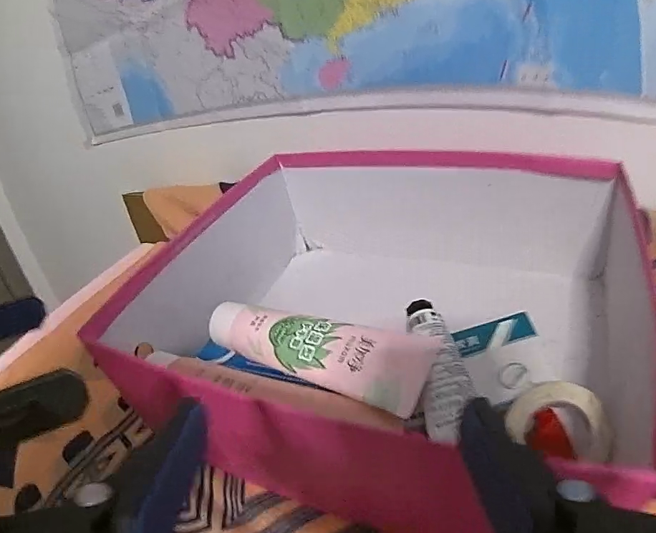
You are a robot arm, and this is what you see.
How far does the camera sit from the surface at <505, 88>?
Depth: 31.7 cm.
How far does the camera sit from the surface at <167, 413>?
Depth: 22.6 cm.
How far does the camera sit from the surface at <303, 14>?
Depth: 36.9 cm.
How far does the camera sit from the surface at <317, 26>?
Depth: 37.0 cm.
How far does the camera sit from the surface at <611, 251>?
Depth: 27.5 cm.
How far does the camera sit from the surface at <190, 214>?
Depth: 54.3 cm.
